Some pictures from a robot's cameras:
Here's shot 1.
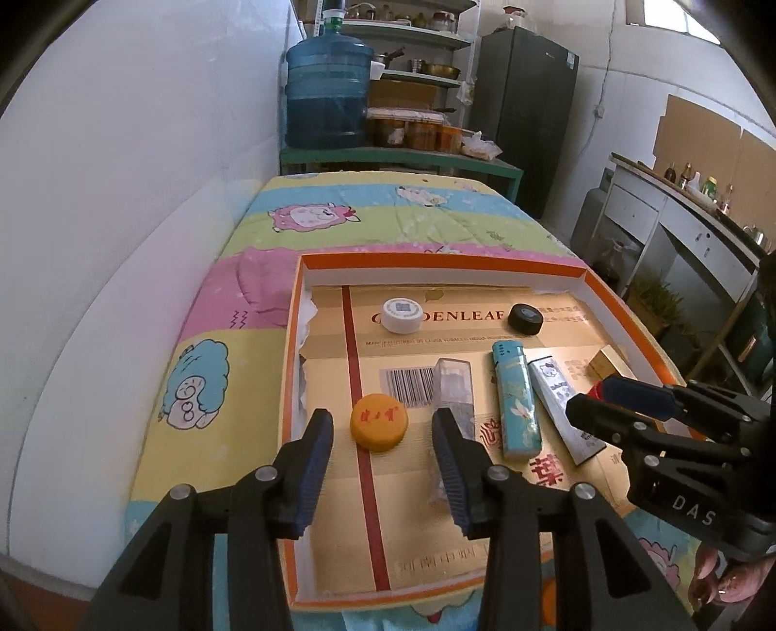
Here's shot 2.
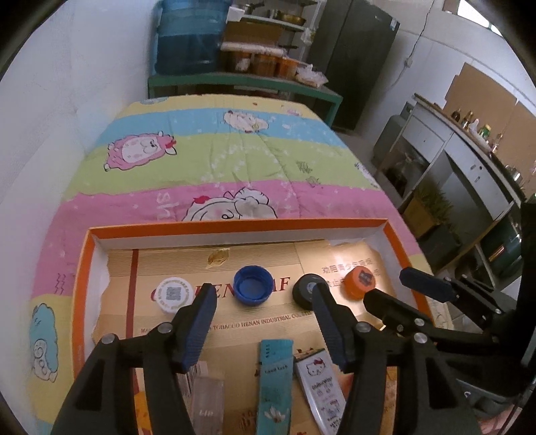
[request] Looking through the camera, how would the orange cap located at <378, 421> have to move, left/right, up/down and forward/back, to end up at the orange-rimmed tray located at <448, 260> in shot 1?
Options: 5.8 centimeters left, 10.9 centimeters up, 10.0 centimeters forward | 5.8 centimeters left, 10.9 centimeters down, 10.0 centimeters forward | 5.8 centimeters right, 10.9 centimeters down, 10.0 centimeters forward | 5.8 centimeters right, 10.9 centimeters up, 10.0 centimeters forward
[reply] 5.8 centimeters right, 10.9 centimeters up, 10.0 centimeters forward
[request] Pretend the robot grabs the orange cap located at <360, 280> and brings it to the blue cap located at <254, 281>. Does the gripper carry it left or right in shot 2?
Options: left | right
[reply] left
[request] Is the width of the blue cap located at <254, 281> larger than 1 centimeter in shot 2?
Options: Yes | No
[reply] Yes
